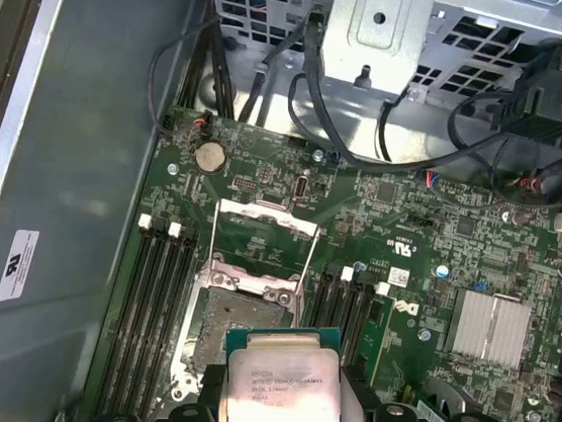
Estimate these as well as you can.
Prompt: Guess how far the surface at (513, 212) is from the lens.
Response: I'd estimate 280 millimeters.

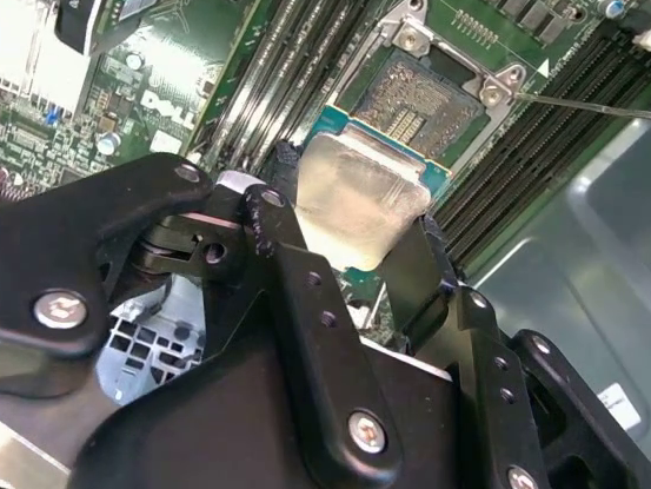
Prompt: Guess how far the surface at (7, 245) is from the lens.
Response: I'd estimate 65 millimeters.

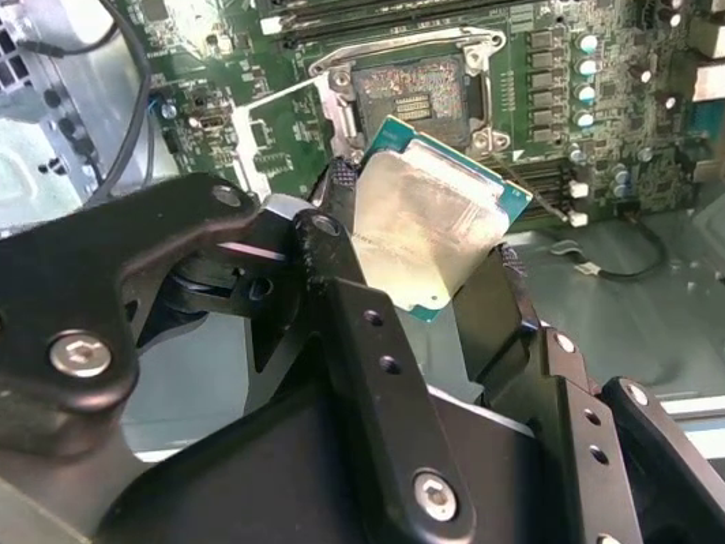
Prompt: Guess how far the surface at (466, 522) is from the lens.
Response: I'd estimate 61 millimeters.

